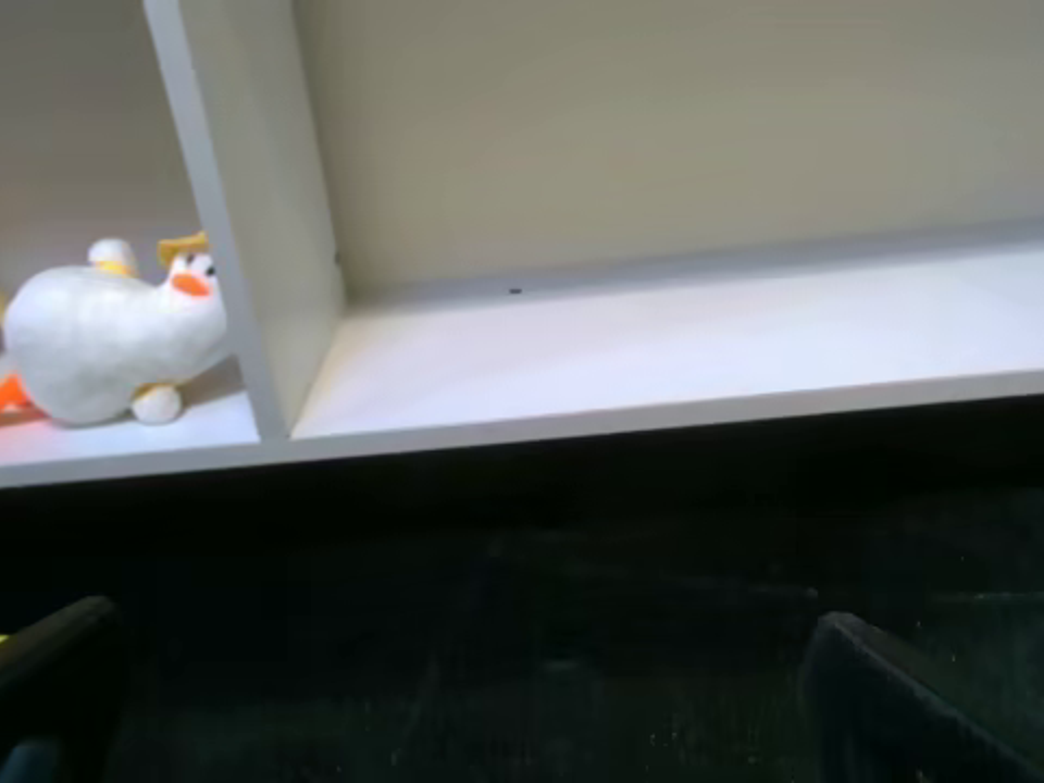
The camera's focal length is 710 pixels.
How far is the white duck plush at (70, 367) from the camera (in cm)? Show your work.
Actual size ~ 7.5 cm
Edges: (61, 268), (76, 424)
Size in pixels = sqrt((76 - 61)**2 + (424 - 268)**2) = 157 px
Distance = focal length * actual size / size in pixels = 710 * 7.5 / 157 = 33.9 cm
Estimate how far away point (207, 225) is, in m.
0.27
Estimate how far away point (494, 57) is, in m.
0.42
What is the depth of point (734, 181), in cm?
45.2
